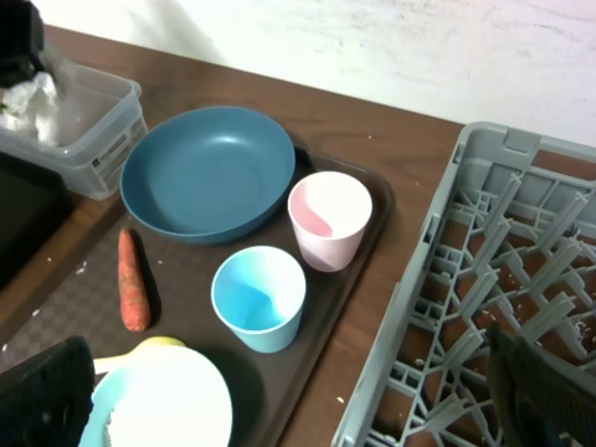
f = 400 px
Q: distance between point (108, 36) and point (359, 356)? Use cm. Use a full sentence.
The actual distance between point (108, 36) and point (359, 356) is close to 71.7 cm.

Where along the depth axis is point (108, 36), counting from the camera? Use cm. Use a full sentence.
The distance between the lens and point (108, 36) is 72.7 cm.

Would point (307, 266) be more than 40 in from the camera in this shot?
no

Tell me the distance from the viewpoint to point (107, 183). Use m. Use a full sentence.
From where the picture was taken, point (107, 183) is about 0.483 m away.

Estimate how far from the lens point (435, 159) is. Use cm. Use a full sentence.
Point (435, 159) sits 50.9 cm from the camera.

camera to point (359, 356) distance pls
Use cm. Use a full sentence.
Measured from the camera, point (359, 356) is 36.9 cm away.

